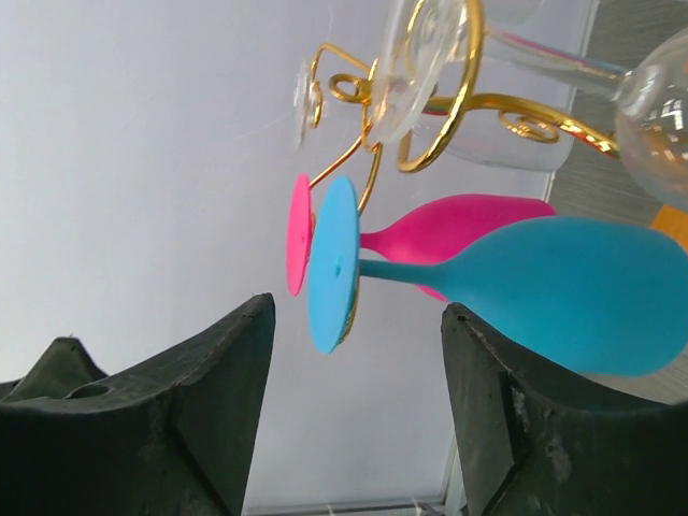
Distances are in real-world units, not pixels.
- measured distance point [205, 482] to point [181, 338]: 56 cm
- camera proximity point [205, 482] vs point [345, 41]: Point [205, 482]
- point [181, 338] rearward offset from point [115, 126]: 9 cm
